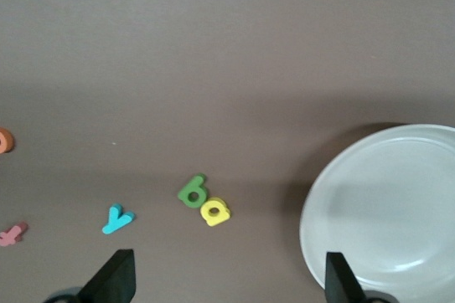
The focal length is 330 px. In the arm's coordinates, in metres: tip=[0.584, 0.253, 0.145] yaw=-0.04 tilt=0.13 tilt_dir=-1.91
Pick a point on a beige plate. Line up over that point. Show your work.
Beige plate: at (411, 216)
Going straight down, the gripper lands at: (247, 165)
Offset right in the image: about 0.160 m
Offset up in the image: about -0.051 m
Image right, in the arm's axes = (cos(yaw), sin(yaw)) = (cos(-0.04), sin(-0.04)) = (0.999, -0.040)
Image up, in the arm's axes = (-sin(yaw), cos(yaw)) = (0.040, 0.999)
Move = offset right * image right + offset up * image up = 0.160 * (0.999, -0.040) + (-0.051) * (0.040, 0.999) = (0.158, -0.057) m
Target = tip + move = (0.584, 0.253) + (0.158, -0.057) = (0.742, 0.196) m
Length of the move = sqrt(0.158^2 + (-0.057)^2) = 0.168 m
Lined up to begin with (within 0.02 m)? 0.168 >= 0.02, so no
